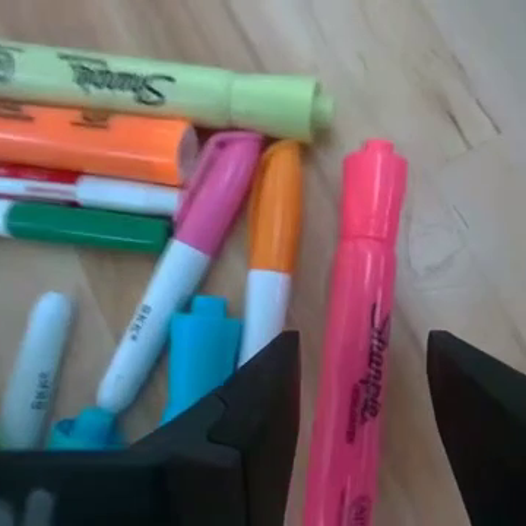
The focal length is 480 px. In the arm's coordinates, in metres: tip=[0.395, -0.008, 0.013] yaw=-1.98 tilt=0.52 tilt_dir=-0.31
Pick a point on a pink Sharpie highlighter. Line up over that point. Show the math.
Pink Sharpie highlighter: at (348, 425)
Going straight down, the gripper lands at: (363, 346)
Offset right in the picture ≈ -0.004 m
Offset up in the picture ≈ -0.019 m
Picture right, in the arm's axes = (cos(yaw), sin(yaw)) = (cos(-1.98), sin(-1.98)) = (-0.398, -0.917)
Picture up, in the arm's axes = (-sin(yaw), cos(yaw)) = (0.917, -0.398)
Move = offset right * picture right + offset up * picture up = -0.004 * (-0.398, -0.917) + (-0.019) * (0.917, -0.398) = (-0.016, 0.011) m
Goal = tip + move = (0.395, -0.008) + (-0.016, 0.011) = (0.379, 0.003) m
Length of the move = sqrt((-0.016)^2 + 0.011^2) = 0.019 m
Lined up to begin with (within 0.02 m)? 0.019 < 0.02, so yes
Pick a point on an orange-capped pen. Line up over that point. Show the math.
Orange-capped pen: at (276, 202)
Going straight down, the gripper lands at: (363, 346)
Offset right in the picture ≈ -0.024 m
Offset up in the picture ≈ 0.040 m
Picture right, in the arm's axes = (cos(yaw), sin(yaw)) = (cos(-1.98), sin(-1.98)) = (-0.398, -0.917)
Picture up, in the arm's axes = (-sin(yaw), cos(yaw)) = (0.917, -0.398)
Move = offset right * picture right + offset up * picture up = -0.024 * (-0.398, -0.917) + 0.040 * (0.917, -0.398) = (0.046, 0.006) m
Goal = tip + move = (0.395, -0.008) + (0.046, 0.006) = (0.441, -0.002) m
Length of the move = sqrt(0.046^2 + 0.006^2) = 0.046 m
Lined up to begin with (within 0.02 m)? 0.046 >= 0.02, so no
